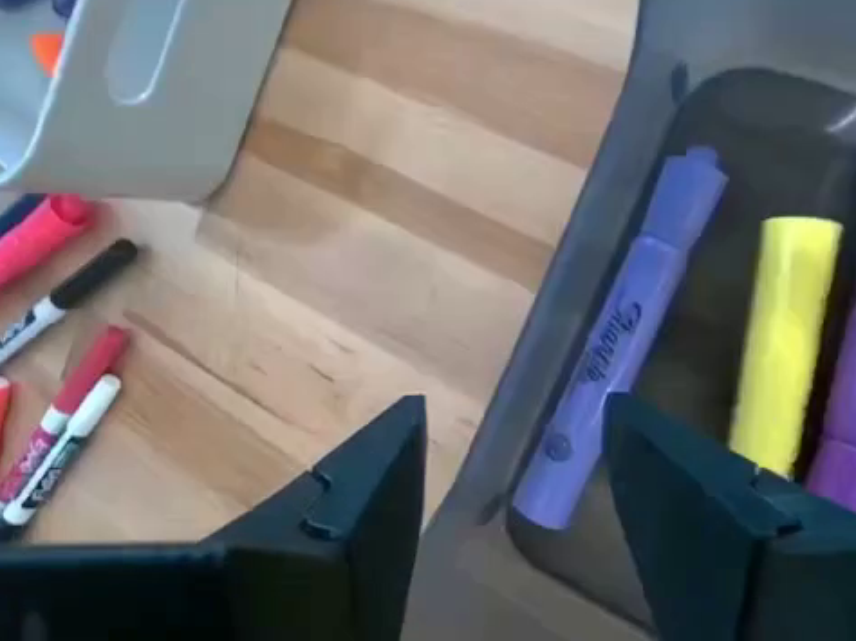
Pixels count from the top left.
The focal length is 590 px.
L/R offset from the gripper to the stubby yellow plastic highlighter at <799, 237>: Right by 8 centimetres.
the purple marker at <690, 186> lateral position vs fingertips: Right by 5 centimetres.
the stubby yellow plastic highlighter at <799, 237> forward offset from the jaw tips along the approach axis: 5 centimetres.
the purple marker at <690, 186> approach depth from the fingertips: 7 centimetres.
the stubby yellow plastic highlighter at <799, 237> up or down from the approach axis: Up.
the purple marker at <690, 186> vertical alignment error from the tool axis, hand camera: Up by 3 centimetres.
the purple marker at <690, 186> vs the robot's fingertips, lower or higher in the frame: Higher.
